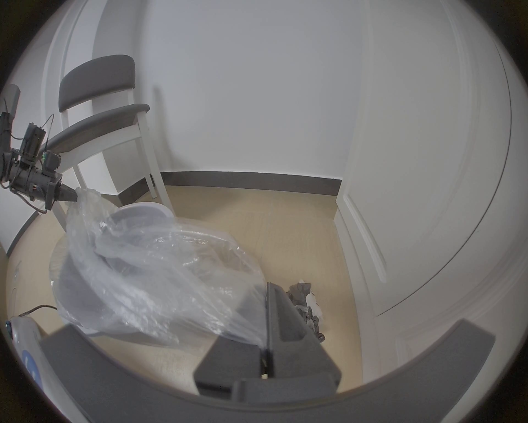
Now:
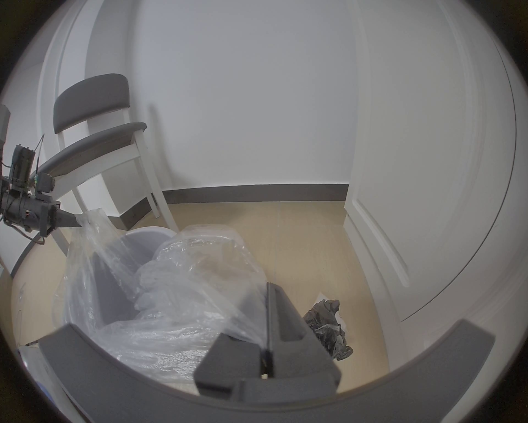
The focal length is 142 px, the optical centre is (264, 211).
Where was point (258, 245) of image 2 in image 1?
[248, 230]
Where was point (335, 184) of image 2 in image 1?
[330, 179]
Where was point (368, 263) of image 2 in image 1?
[351, 258]
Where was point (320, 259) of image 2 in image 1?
[306, 249]
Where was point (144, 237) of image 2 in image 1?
[140, 212]
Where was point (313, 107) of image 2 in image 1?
[315, 101]
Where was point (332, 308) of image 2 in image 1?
[303, 290]
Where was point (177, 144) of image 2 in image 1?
[178, 127]
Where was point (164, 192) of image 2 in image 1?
[162, 174]
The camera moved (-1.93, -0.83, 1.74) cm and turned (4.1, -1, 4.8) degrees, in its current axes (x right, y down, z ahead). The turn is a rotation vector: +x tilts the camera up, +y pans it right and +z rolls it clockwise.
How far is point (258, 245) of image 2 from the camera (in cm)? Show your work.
In image 1: (248, 230)
Lens distortion: small
Corrected for the turn = (248, 230) rotated by (-4.1, 1, -4.8) degrees = (252, 242)
Shift in x = 252 - 258 = -6 px, too small to triangulate
Depth ~ 48.4 cm
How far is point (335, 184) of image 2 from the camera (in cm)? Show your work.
In image 1: (330, 179)
Lens distortion: too large to triangulate
Depth ~ 64.1 cm
